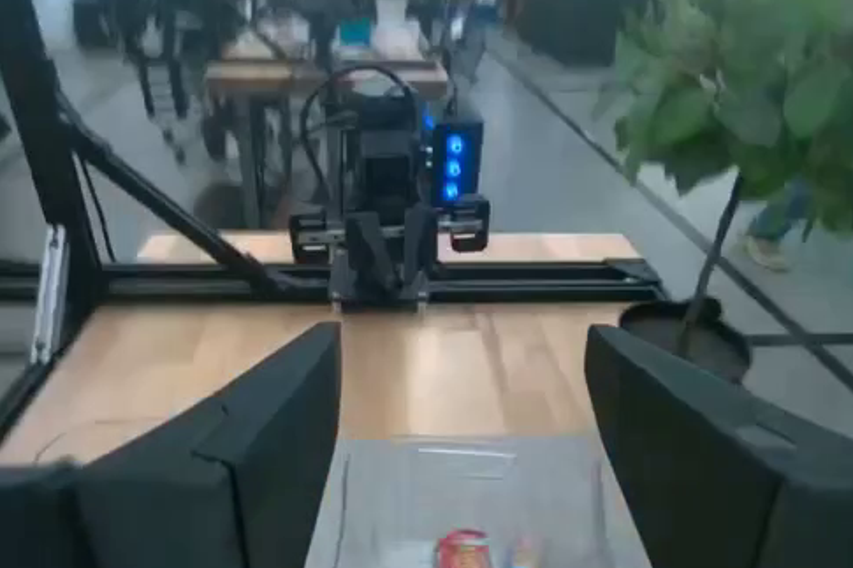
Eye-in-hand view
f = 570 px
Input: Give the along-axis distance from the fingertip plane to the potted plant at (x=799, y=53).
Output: Looks like 9.5 in.
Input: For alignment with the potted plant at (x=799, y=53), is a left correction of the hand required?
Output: no
